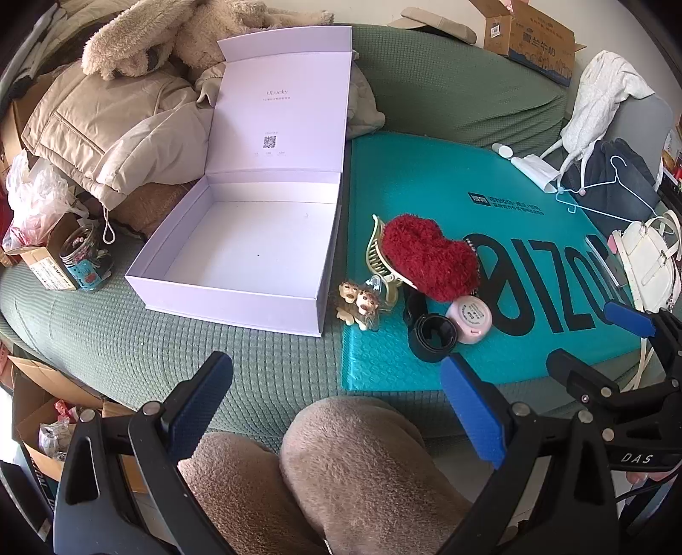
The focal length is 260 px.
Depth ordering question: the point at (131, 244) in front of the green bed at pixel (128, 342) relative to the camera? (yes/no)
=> No
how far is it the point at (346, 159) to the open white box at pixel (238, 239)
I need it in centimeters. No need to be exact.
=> They're about 29 centimeters apart.
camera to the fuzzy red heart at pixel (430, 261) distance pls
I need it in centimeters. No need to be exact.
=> Somewhere near 21 centimeters.
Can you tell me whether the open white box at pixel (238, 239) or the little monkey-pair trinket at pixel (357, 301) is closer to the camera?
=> The little monkey-pair trinket is in front.
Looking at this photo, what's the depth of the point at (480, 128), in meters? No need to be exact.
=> Somewhere near 0.63 meters.
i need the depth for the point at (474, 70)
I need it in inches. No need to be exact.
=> Depth: 19 inches.
